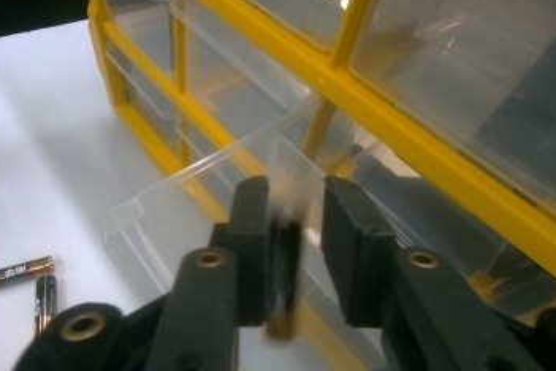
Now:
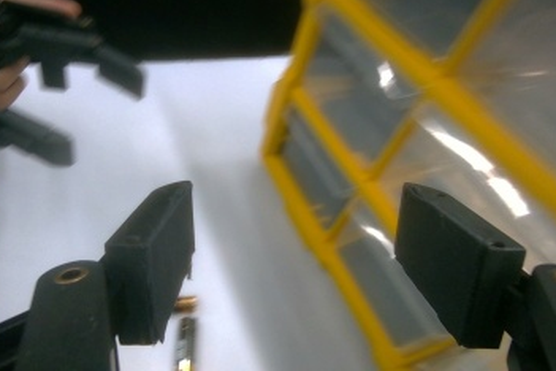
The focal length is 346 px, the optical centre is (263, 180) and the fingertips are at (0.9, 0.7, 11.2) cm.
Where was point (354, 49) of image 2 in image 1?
out of view
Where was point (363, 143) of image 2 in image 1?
[166, 59]
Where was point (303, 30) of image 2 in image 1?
out of view
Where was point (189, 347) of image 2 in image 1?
[47, 303]
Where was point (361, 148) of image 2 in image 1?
[166, 64]
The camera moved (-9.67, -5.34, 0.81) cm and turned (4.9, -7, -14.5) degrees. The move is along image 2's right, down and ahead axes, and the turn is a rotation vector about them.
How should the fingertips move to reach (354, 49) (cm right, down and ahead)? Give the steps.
Match in image 1: out of view, so can't triangulate
Estimated depth ~ 24.4 cm
Right of the camera = (x - centre x) * depth / focal length = (354 - 263) * 24.4 / 346 = 6.4 cm
Down from the camera = (y - centre y) * depth / focal length = (49 - 180) * 24.4 / 346 = -9.2 cm
From the fingertips = (right, down, depth) - fingertips = (6.4, -9.2, 24.4) - (0.9, 0.7, 11.2) = (5.5, -9.9, 13.2) cm
If I closed now, would that point be between the fingertips? no
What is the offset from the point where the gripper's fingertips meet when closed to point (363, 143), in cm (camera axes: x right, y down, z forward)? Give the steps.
Match in image 1: (166, 59)
Lens distortion: small
Without the rotation = (166, 59) rotated by (-4.9, 7, 14.5) degrees = (240, 79)
Disparity in x = 240 - 363 = -123 px
Pixels from centre = 240 - 263 = -23 px
Depth = (focal length * move right - pixels from centre * move ahead) / disparity = (346 * (-9.67) - (-23) * 0.81) / (-123) = (-3345.82 - (-18.63)) / (-123) = -3327.19 / (-123) = 27.1 cm
Right of the camera = (x - centre x) * depth / focal length = (363 - 263) * 27.1 / 346 = 7.8 cm
Down from the camera = (y - centre y) * depth / focal length = (143 - 180) * 27.1 / 346 = -2.9 cm
From the fingertips = (right, down, depth) - fingertips = (7.8, -2.9, 27.1) - (0.9, 0.7, 11.2) = (6.9, -3.6, 15.9) cm
If I closed now, would that point be between the fingertips? no
